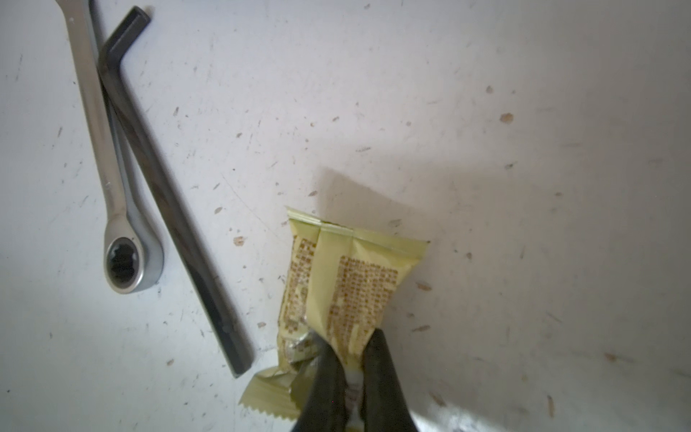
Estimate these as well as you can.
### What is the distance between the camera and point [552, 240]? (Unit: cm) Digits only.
8.6

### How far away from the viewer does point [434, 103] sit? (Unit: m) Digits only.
0.099

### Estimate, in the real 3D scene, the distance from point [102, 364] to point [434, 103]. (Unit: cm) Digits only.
21.9

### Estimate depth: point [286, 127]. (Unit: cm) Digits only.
11.5

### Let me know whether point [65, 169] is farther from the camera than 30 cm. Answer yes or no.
no

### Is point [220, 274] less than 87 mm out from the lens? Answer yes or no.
no

